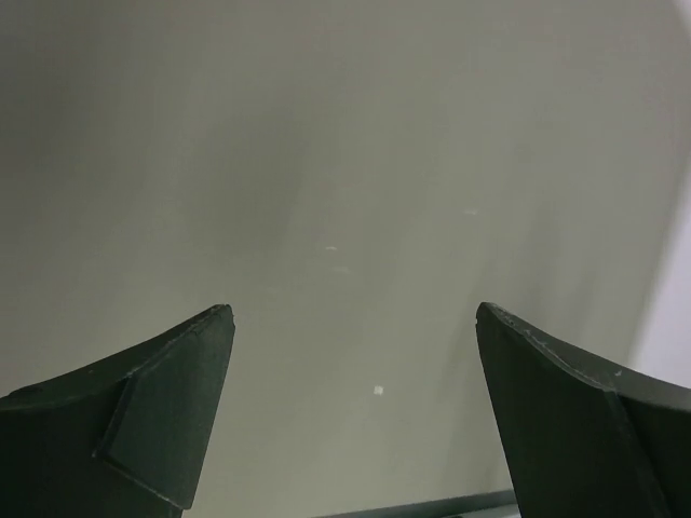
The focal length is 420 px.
Question: Tell me if the point at (461,283) is farther away than the point at (564,446).
Answer: yes

Question: How far off is the point at (367,455) from whoever took this picture?
Answer: Approximately 387 mm.

Question: How far back from the lens is the point at (435,97)?
Answer: 356 mm.

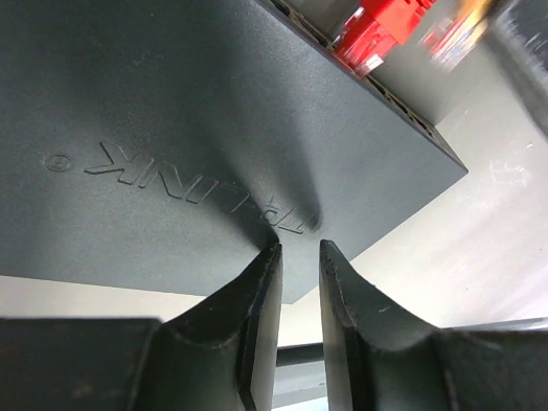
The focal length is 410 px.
Question: Tell me if the point at (327,258) is farther away than the point at (297,16).
Answer: yes

Question: How far off is the point at (17,302) from whoever took this picture?
Answer: Approximately 171 mm.

Question: How far back from the lens is the point at (385,192)?
Answer: 140 mm.

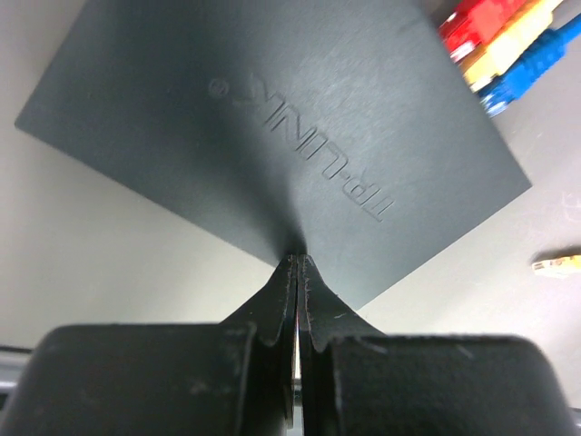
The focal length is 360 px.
Question: Tell me if the point at (454,61) is farther away than the point at (362,347).
Answer: yes

Question: How far off is the point at (214,79) from whoever took this picture?
Answer: Approximately 99 mm.

Question: How far back from the lens is the point at (31,86)?
Answer: 114 mm.

